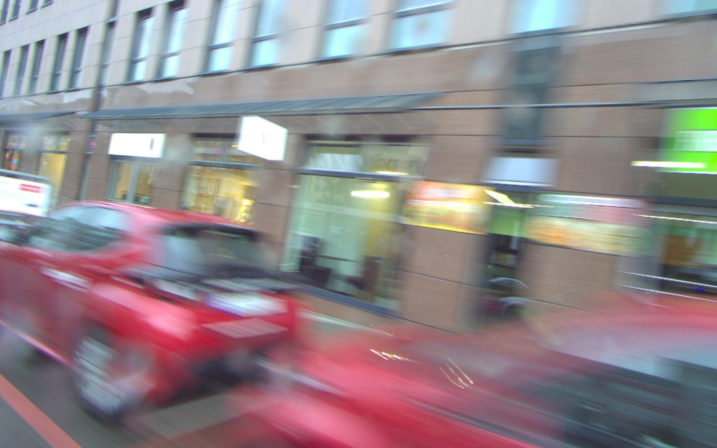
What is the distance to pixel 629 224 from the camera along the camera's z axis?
4.62 meters

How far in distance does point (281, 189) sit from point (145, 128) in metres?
5.34

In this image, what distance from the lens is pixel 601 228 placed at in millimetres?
4796

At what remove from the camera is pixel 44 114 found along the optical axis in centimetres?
1412

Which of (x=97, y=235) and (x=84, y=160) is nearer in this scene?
(x=97, y=235)

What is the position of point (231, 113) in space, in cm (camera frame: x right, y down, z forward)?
(-226, -190, 762)

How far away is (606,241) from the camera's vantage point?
186 inches

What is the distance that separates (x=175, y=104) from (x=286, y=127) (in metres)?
3.89

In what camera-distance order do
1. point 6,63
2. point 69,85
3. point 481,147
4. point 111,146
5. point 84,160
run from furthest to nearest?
point 6,63 → point 69,85 → point 84,160 → point 111,146 → point 481,147

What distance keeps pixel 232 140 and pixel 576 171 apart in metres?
6.85

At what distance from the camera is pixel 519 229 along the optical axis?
12.7m

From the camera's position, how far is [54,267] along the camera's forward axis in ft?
11.7

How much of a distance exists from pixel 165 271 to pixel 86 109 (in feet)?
42.1

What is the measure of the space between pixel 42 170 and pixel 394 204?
12.9 meters

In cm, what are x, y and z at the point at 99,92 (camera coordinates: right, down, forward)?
(-784, -384, 1313)

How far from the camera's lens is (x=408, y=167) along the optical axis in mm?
9208

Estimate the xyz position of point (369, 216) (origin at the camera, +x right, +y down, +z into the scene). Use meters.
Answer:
(0.28, -0.17, 10.64)

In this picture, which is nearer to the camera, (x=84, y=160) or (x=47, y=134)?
(x=84, y=160)

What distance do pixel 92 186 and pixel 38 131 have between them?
16.4ft

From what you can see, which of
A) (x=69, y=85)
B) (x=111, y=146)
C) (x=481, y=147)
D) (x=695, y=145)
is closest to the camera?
(x=695, y=145)

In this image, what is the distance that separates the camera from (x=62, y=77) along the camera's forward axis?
14.6 meters

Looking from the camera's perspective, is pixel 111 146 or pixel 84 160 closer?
pixel 111 146

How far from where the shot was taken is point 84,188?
13.2 metres
